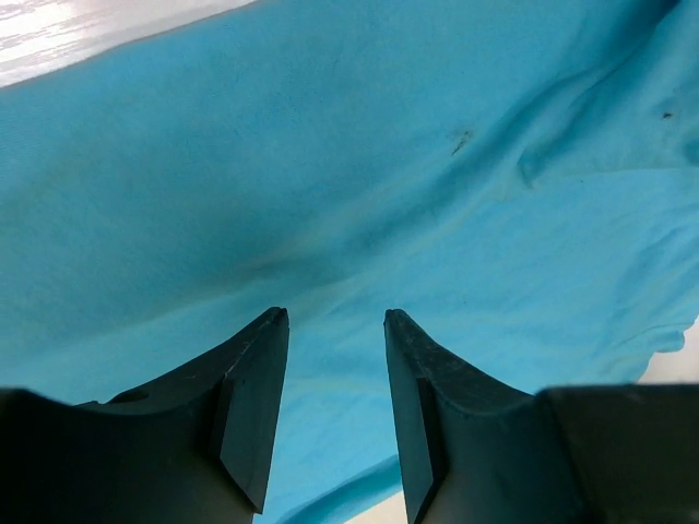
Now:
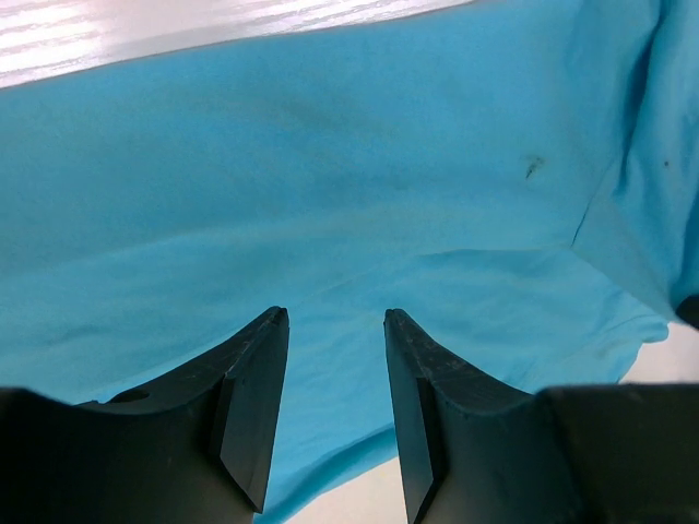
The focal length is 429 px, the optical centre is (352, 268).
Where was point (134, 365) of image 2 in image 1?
hidden
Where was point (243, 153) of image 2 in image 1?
[101, 238]
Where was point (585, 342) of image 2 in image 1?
[586, 363]
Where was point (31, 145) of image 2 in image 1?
out of view
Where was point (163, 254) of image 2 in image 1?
[25, 364]
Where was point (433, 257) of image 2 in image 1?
hidden
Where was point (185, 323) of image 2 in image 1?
hidden
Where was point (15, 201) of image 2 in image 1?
out of view
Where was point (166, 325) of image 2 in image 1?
hidden
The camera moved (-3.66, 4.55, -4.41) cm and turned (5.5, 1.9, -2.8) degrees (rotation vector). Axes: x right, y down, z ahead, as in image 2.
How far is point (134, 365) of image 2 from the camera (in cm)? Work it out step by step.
Match in image 1: hidden, so can't triangulate
Depth by eye ≈ 19.8 cm
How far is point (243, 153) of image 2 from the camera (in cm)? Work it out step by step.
Match in image 1: (101, 238)
Lens distortion: small
With the camera's turn undone = (101, 238) rotated by (-5.5, -1.9, 2.8) degrees = (83, 266)
Disparity in x = 83 − 243 = -160 px
Pixels from centre = 83 − 352 = -269 px
Depth = (focal length × move right − pixels from centre × move ahead) / disparity = (429 × (-3.66) − (-269) × (-4.41)) / (-160) = (-1570.14 − 1186.29) / (-160) = -2756.43 / (-160) = 17.2 cm
